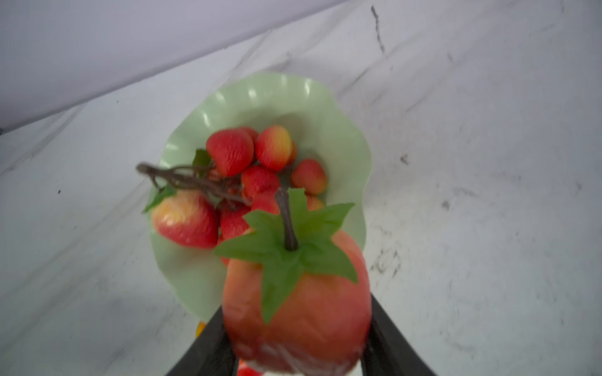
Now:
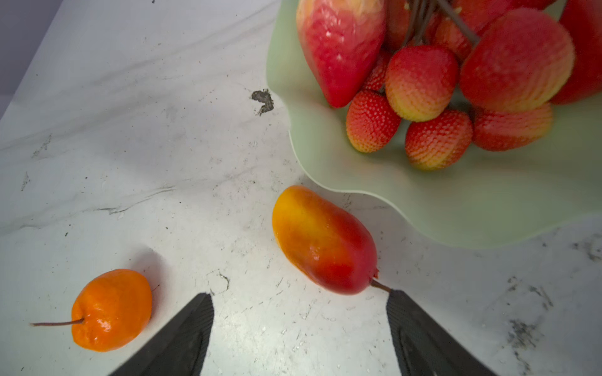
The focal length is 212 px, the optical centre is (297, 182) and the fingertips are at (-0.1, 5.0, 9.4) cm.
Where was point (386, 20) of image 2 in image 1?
[205, 207]
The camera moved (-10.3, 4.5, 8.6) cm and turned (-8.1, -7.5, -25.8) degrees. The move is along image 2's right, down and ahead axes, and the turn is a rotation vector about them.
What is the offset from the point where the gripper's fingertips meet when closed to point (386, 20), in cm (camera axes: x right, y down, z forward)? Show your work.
Match in image 1: (205, 207)
Lens distortion: small
Corrected for the turn = (205, 207) rotated by (8.1, 7.5, 25.8) degrees = (240, 143)
Disparity in x = 240 − 386 = -146 px
Pixels from centre = 240 − 297 = -57 px
Depth = (focal length × move right − pixels from centre × move ahead) ÷ disparity = (212 × (-10.3) − (-57) × 8.6) ÷ (-146) = (-2183.6 − (-490.2)) ÷ (-146) = -1693.4 ÷ (-146) = 11.6 cm
Right of the camera ≈ 4.9 cm
Down from the camera ≈ -8.3 cm
Offset = (right, down, depth) − fingertips = (4.9, -8.3, 11.6) − (-0.1, 5.0, 9.4) = (5.0, -13.3, 2.2) cm
Between the fingers? no
